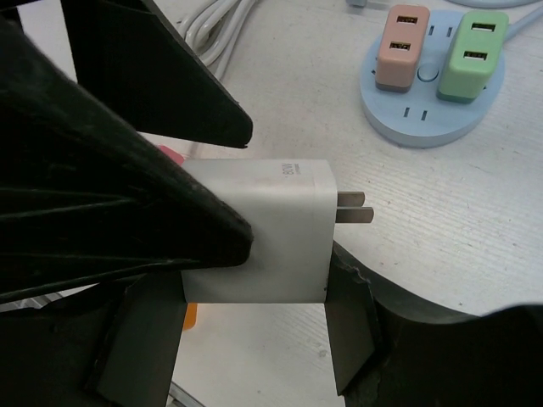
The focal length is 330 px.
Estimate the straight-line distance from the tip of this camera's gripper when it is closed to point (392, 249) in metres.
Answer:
0.159

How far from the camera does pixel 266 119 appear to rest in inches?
12.52

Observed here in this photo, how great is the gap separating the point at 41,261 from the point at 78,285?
0.011 meters

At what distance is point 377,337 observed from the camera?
0.224ft

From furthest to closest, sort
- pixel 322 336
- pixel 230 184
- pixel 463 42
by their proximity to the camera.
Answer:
pixel 322 336 → pixel 463 42 → pixel 230 184

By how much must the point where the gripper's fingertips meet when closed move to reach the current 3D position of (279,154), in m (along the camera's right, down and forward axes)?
(0.014, -0.067, 0.160)

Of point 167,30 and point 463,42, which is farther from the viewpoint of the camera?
point 463,42

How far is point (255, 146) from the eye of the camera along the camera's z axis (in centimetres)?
31.9

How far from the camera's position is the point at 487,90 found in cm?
23.3

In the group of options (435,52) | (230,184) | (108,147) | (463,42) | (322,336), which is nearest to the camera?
(108,147)

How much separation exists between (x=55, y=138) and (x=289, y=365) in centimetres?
27.4

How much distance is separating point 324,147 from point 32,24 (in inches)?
17.46

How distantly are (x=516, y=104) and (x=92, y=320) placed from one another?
30.8 centimetres

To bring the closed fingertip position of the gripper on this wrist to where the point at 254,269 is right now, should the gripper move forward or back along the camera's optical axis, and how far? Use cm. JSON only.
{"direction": "back", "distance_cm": 2.8}

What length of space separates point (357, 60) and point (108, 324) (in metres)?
0.297

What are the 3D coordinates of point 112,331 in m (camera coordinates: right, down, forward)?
(-0.034, 0.026, 0.070)

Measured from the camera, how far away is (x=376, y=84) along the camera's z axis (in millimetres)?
251

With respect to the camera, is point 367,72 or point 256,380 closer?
point 367,72

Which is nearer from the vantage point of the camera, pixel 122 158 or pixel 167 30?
pixel 122 158

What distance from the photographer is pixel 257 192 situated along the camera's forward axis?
0.109 meters

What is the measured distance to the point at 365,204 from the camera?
28.0cm

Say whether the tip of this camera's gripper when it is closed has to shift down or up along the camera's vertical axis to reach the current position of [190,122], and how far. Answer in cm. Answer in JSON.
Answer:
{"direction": "up", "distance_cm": 5.6}

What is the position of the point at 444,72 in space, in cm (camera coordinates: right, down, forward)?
(11.1, -8.8, 21.2)

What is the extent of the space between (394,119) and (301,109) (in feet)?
0.294

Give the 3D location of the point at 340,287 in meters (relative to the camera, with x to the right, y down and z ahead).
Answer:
(0.021, 0.025, 0.104)

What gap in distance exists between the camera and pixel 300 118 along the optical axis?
0.307 metres

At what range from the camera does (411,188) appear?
0.269m
